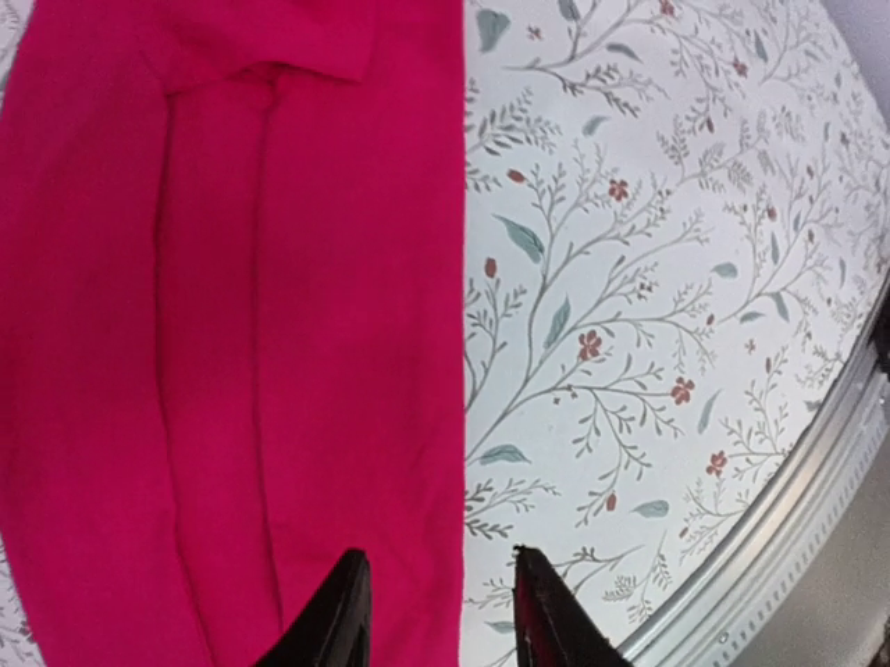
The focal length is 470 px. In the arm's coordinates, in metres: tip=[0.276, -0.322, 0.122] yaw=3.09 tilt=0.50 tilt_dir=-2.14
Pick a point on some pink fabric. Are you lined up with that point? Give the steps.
Pink fabric: at (232, 173)
Going straight down, the gripper lands at: (374, 440)
Gap right in the image ≈ -0.063 m
Gap up in the image ≈ 0.120 m
Image right, in the arm's axes = (cos(yaw), sin(yaw)) = (cos(3.09), sin(3.09)) = (-0.999, 0.052)
Image up, in the arm's axes = (-sin(yaw), cos(yaw)) = (-0.052, -0.999)
Move = gap right · image right + gap up · image up = -0.063 · (-0.999, 0.052) + 0.120 · (-0.052, -0.999) = (0.057, -0.123) m
Target = tip + move = (0.276, -0.322) + (0.057, -0.123) = (0.333, -0.445) m
Length of the move = √(0.057² + (-0.123)²) = 0.136 m
Lined up (within 0.02 m)? 0.136 ≥ 0.02, so no
